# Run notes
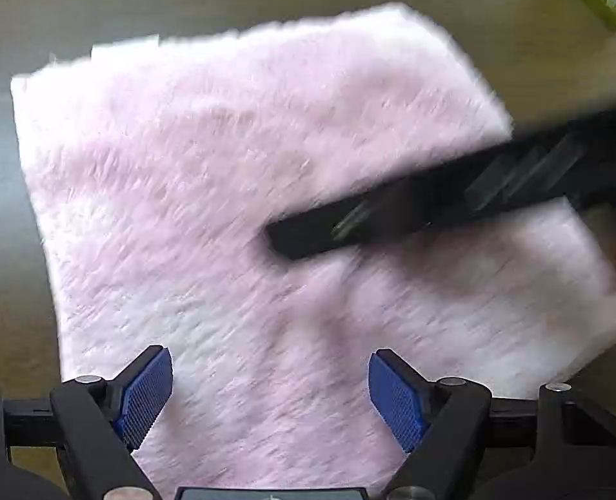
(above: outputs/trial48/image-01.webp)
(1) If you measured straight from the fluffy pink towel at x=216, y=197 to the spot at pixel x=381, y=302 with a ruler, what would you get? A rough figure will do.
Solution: ~8 centimetres
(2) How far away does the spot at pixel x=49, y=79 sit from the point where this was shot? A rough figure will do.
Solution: It's about 22 centimetres away.
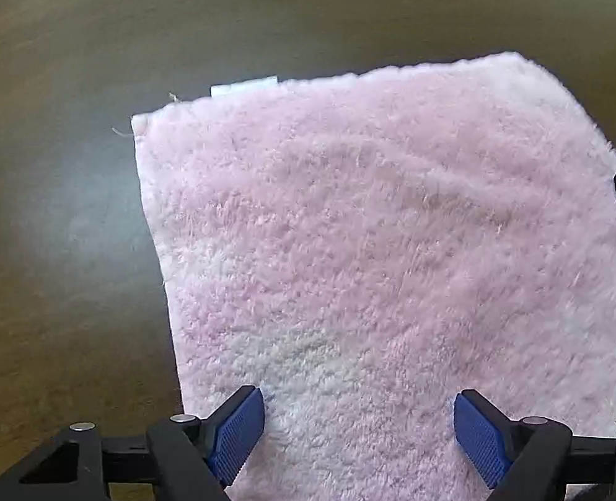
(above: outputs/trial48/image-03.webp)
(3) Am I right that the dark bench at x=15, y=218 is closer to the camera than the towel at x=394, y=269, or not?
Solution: No
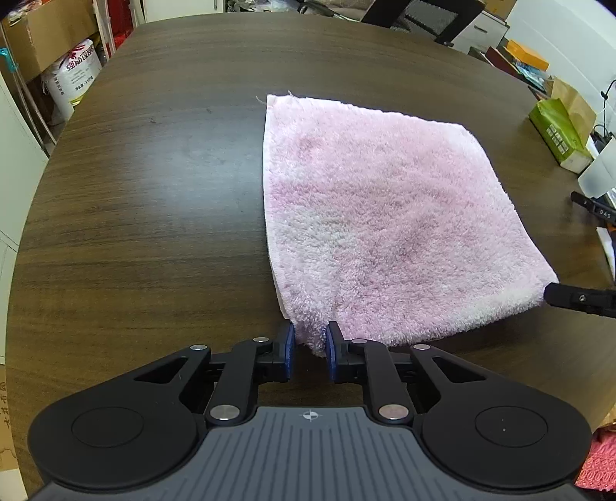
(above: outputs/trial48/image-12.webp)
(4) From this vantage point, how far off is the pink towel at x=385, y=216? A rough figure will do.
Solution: The camera is 22 centimetres from the pink towel at x=385, y=216.
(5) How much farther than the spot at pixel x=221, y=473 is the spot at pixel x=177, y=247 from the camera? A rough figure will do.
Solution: by 15 centimetres
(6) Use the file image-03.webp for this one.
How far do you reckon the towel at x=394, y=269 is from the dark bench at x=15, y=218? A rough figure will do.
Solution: It's about 20 centimetres.
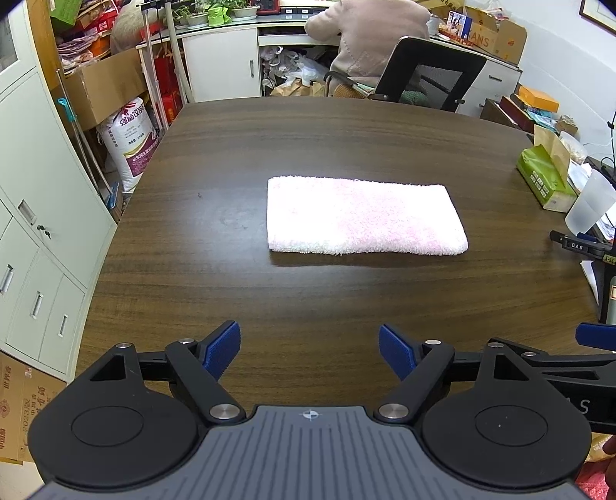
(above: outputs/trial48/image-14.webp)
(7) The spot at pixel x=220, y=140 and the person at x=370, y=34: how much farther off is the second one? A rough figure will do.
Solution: Around 35 centimetres deeper.
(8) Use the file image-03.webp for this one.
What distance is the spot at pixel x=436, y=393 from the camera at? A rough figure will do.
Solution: Maybe 16 centimetres.
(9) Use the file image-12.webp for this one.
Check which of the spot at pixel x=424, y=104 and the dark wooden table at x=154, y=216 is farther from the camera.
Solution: The spot at pixel x=424, y=104 is more distant.
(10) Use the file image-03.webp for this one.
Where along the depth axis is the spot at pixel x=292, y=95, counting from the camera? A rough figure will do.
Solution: The depth is 24 centimetres.
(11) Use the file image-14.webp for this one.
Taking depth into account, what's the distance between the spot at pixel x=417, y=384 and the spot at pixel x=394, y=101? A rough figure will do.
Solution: Approximately 109 centimetres.
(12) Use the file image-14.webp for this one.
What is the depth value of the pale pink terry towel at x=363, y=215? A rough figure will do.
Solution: The pale pink terry towel at x=363, y=215 sits about 37 centimetres away.
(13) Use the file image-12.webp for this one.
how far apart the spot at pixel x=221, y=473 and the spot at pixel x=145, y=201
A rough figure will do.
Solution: I get 22 centimetres.
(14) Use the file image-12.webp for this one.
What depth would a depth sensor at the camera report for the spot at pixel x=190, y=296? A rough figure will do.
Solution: That's 18 centimetres.
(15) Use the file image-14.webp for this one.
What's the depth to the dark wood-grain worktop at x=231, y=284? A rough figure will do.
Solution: It's roughly 33 centimetres from the lens.
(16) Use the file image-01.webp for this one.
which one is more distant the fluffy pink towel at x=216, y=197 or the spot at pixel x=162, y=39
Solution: The more distant is the spot at pixel x=162, y=39.
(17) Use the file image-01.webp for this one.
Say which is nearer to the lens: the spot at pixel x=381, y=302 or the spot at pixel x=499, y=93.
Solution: I'd say the spot at pixel x=381, y=302.
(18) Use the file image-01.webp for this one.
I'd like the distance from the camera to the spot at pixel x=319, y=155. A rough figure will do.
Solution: About 22 centimetres.
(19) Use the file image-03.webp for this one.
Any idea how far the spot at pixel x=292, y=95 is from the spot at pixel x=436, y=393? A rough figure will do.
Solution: Close to 17 centimetres.
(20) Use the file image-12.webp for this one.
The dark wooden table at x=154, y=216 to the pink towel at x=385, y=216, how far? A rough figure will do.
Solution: About 18 centimetres, straight-line.
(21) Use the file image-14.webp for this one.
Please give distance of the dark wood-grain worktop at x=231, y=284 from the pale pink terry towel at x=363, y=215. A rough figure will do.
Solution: Best guess: 19 centimetres.
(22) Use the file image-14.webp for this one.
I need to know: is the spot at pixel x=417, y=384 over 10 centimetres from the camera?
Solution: No
